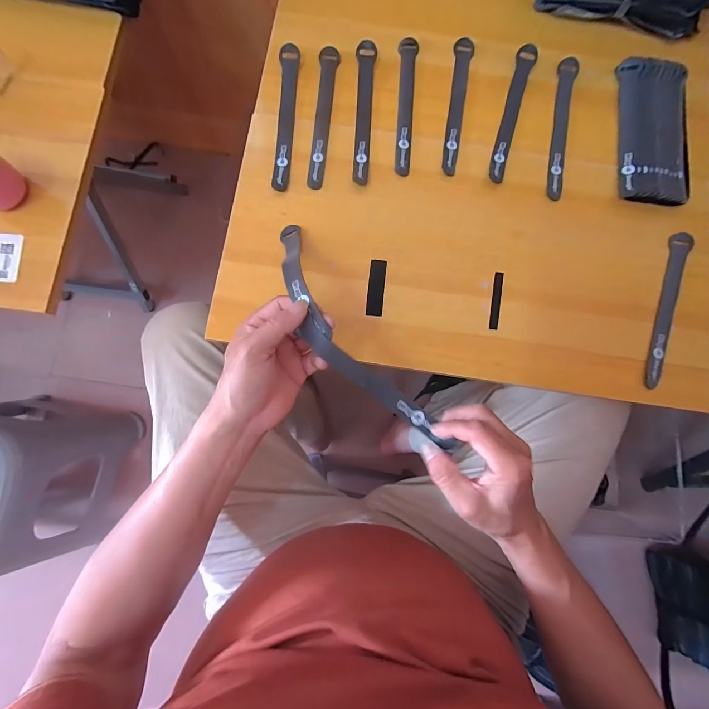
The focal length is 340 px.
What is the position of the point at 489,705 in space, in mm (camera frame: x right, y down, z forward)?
(92, 240, 230)

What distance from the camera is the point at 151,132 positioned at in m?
0.953

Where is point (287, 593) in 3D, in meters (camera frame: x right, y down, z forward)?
(-0.057, 0.207, 0.290)

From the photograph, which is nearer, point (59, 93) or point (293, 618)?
point (293, 618)

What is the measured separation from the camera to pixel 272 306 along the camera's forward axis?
12.24 inches

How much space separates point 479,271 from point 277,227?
0.250 m

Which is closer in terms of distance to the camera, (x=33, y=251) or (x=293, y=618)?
(x=293, y=618)

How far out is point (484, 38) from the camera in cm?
45.3

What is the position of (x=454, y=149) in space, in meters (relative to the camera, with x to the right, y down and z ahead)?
(0.127, -0.260, 0.425)

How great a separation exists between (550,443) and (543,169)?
0.349 meters

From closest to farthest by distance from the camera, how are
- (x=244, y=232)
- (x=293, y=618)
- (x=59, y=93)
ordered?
(x=293, y=618)
(x=244, y=232)
(x=59, y=93)

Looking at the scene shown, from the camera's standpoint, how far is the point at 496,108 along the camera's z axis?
0.436 metres

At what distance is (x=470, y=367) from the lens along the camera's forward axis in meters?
0.393

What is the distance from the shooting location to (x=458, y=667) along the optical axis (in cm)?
24.9

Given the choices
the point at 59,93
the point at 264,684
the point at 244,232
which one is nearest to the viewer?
the point at 264,684

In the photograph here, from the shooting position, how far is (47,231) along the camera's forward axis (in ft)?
1.351

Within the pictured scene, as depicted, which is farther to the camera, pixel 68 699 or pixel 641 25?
pixel 641 25

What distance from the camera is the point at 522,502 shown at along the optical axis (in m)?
0.288

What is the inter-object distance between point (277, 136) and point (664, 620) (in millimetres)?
1282

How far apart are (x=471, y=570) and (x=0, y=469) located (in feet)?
2.457

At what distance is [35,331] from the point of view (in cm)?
88.0

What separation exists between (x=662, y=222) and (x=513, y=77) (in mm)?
265

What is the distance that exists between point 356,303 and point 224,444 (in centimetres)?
20.8
